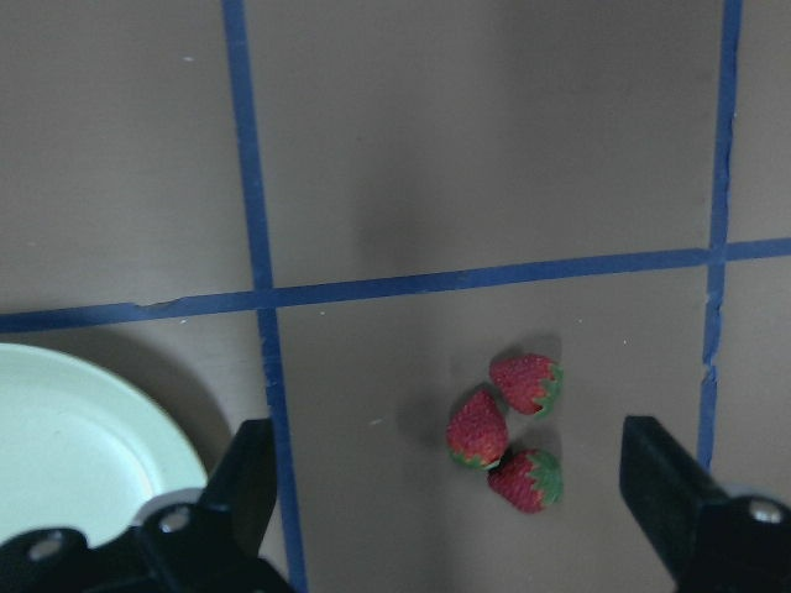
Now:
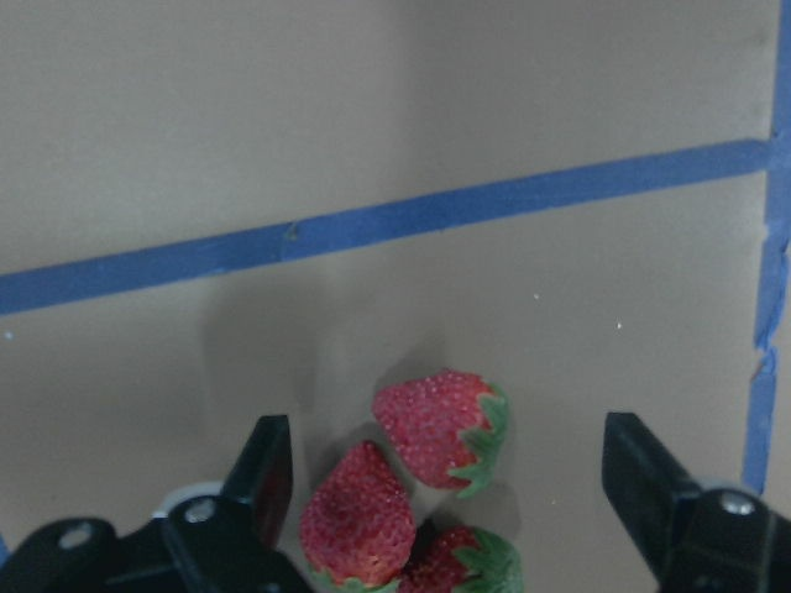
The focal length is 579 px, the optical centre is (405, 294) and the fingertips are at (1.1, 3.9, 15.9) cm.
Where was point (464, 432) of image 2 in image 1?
[541, 381]
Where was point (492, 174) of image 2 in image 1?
[561, 255]
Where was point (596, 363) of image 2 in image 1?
[611, 362]
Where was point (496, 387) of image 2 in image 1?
[557, 363]
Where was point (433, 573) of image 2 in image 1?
[513, 469]
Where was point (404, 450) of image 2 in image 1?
[508, 390]
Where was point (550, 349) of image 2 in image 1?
[586, 350]
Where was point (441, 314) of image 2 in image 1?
[531, 324]
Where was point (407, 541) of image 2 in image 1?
[504, 441]
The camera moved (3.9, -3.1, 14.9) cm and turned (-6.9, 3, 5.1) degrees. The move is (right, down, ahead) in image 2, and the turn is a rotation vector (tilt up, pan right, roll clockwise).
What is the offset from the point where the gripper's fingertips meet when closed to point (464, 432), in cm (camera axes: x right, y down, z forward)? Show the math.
Match in image 1: (541, 381)
Lens distortion: small
Without the rotation = (541, 381) rotated by (6.9, -3, -5.1) degrees = (512, 299)
Parallax in y = 299 − 432 = -133 px
Pixels from centre = 299 − 294 = 5 px
Depth = (focal length × move down − pixels from centre × move ahead) / parallax = (579 × (-3.1) − 5 × 14.9) / (-133) = (-1794.9 − 74.5) / (-133) = -1869.4 / (-133) = 14.1 cm
Right of the camera = (x − centre x) × depth / focal length = (464 − 405) × 14.1 / 579 = 1.4 cm
Down from the camera = (y − centre y) × depth / focal length = (432 − 294) × 14.1 / 579 = 3.4 cm
From the fingertips = (right, down, depth) − fingertips = (1.4, 3.4, 14.1) − (1.1, 3.9, 15.9) = (0.3, -0.5, -1.8) cm
Between the fingers? yes
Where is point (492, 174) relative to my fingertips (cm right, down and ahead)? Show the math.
Match in image 1: (561, 255)
Lens distortion: small
Without the rotation = (561, 255) rotated by (6.9, -3, -5.1) degrees = (524, 173)
Parallax in x = 524 − 492 = 32 px
Pixels from centre = 524 − 405 = 119 px
Depth = (focal length × move right − pixels from centre × move ahead) / parallax = (579 × 3.9 − 119 × 14.9) / 32 = (2258.1 − 1773.1) / 32 = 485 / 32 = 15.2 cm
Right of the camera = (x − centre x) × depth / focal length = (492 − 405) × 15.2 / 579 = 2.3 cm
Down from the camera = (y − centre y) × depth / focal length = (174 − 294) × 15.2 / 579 = -3.2 cm
From the fingertips = (right, down, depth) − fingertips = (2.3, -3.2, 15.2) − (1.1, 3.9, 15.9) = (1.2, -7.1, -0.7) cm
Between the fingers? no
